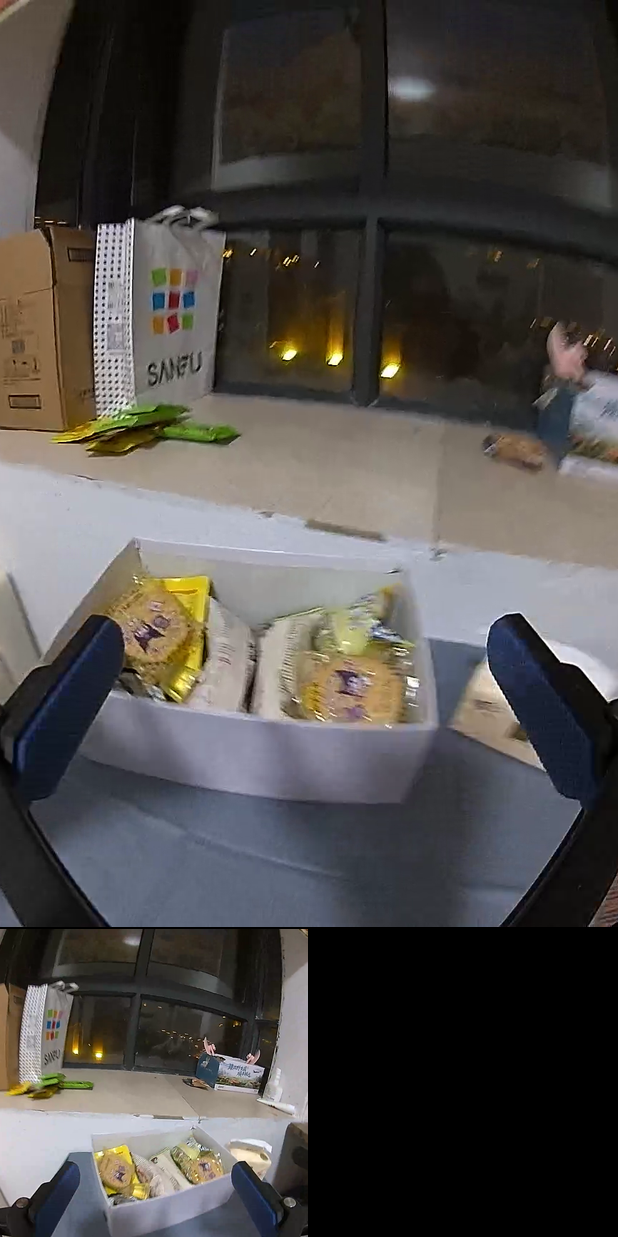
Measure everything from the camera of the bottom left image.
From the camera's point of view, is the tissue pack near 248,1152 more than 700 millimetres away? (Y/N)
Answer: N.
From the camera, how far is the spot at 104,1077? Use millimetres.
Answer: ~806 millimetres.
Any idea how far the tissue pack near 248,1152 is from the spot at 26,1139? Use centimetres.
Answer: ~65.0 centimetres.
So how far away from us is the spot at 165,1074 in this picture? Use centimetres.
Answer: ~102.8 centimetres.
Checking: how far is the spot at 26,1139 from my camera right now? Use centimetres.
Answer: ~43.9 centimetres.
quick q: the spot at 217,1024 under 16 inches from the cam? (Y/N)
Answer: N.
